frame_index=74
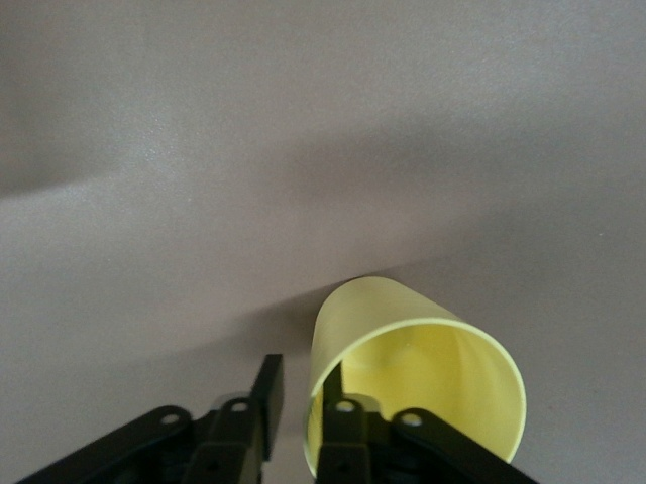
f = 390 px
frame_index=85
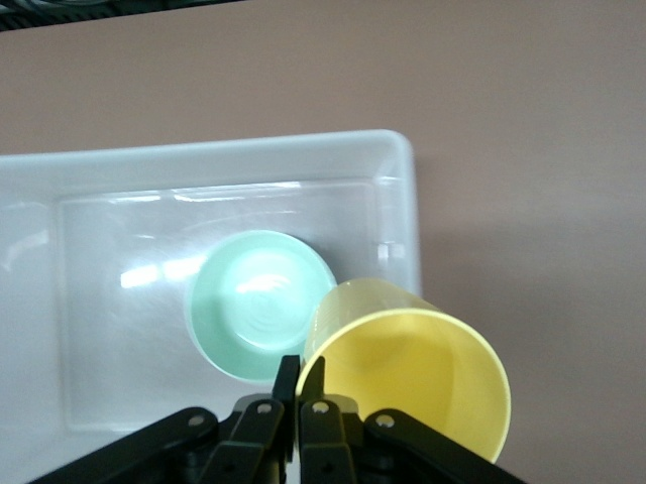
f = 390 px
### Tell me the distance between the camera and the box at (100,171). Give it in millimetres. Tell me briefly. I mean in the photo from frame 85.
Somewhere near 289 millimeters.

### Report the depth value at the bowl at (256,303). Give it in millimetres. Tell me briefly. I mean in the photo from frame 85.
Somewhere near 345 millimeters.

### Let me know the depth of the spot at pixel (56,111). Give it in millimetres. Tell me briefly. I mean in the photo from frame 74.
It's roughly 172 millimeters from the lens.

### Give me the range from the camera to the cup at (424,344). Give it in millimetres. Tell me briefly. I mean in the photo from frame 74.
That's 192 millimeters.

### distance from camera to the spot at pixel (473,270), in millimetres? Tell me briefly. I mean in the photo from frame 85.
346 millimeters, roughly.

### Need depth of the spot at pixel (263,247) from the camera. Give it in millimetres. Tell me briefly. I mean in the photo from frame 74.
Roughly 193 millimeters.

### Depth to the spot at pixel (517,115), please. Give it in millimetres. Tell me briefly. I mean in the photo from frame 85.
It's roughly 350 millimeters from the lens.

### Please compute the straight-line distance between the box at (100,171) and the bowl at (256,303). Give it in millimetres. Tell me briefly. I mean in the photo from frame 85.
Roughly 160 millimeters in a straight line.

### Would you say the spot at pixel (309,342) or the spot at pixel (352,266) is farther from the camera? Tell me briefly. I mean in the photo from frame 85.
the spot at pixel (352,266)

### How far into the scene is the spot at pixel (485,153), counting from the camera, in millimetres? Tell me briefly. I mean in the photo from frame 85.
Maybe 349 millimeters.

